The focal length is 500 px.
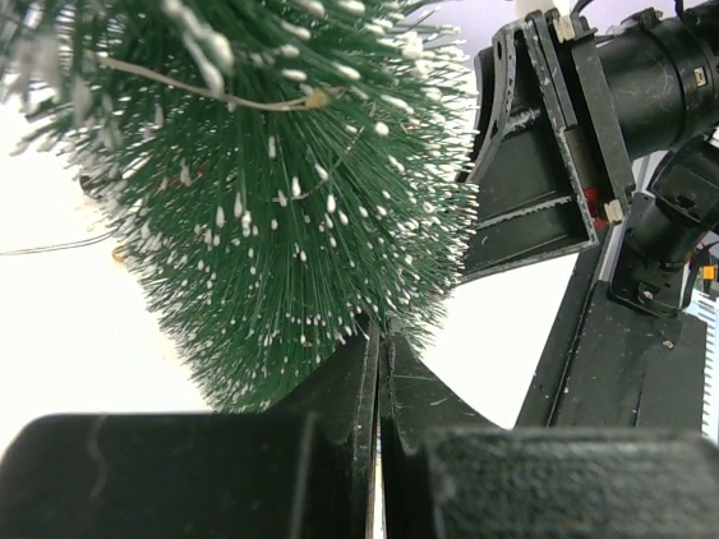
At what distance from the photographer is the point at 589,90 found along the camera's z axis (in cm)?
19.9

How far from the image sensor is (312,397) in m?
0.086

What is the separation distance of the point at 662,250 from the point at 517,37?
1.340 ft

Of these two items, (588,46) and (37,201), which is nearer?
(588,46)

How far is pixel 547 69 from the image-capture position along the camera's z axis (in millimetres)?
199

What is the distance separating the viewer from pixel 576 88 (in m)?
0.203

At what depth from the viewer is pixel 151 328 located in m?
0.409

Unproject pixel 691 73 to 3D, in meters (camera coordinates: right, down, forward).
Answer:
(0.142, -0.084, 0.206)

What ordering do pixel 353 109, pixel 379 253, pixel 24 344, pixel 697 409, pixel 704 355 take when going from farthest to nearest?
pixel 704 355
pixel 697 409
pixel 24 344
pixel 379 253
pixel 353 109

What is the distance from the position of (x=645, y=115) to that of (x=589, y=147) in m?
0.029

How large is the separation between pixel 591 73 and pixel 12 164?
536 millimetres

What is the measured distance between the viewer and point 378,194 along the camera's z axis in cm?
11.4

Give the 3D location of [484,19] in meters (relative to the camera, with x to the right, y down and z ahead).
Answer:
(0.197, -0.393, 0.771)

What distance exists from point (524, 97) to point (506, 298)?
0.301 metres

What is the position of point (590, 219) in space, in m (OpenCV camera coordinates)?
(0.100, -0.022, 0.212)

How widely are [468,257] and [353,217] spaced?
0.132 meters

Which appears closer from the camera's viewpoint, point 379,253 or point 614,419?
point 379,253

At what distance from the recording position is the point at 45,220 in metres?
0.463

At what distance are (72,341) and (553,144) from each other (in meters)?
0.374

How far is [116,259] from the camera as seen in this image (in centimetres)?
44.5

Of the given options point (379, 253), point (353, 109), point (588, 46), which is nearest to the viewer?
point (353, 109)

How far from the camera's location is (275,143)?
9.9 centimetres
